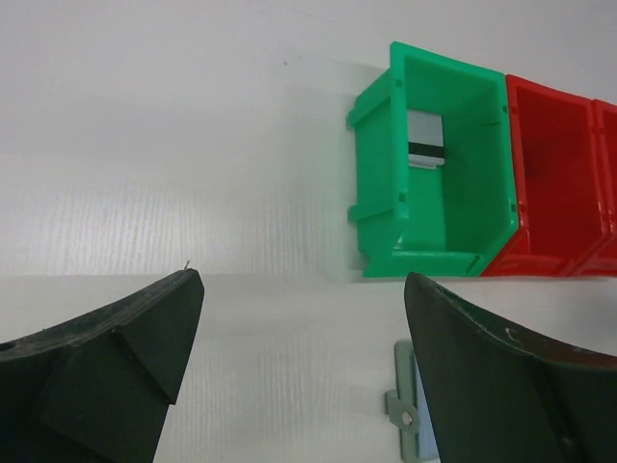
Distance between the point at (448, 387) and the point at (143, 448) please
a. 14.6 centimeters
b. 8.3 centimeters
b.

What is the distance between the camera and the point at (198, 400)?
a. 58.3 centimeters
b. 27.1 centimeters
b.

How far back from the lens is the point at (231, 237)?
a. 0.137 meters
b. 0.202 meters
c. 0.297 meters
c.

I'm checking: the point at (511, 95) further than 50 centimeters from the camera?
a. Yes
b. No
b.

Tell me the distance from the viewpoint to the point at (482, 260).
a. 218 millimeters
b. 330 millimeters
b.

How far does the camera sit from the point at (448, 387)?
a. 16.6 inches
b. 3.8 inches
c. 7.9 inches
b.

